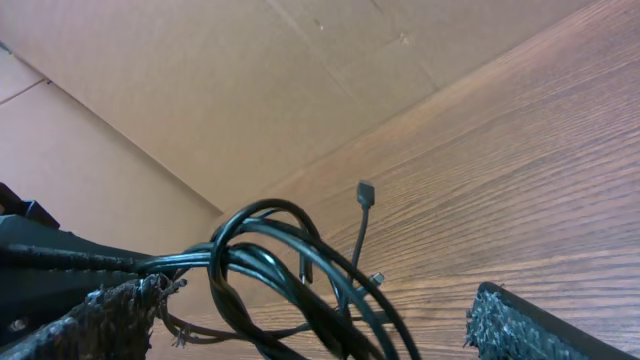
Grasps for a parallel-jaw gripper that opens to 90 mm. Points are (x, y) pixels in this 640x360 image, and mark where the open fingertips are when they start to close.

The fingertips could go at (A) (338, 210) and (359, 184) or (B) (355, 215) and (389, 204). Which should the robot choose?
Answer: B

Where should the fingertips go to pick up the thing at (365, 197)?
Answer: [[361, 217], [384, 207]]

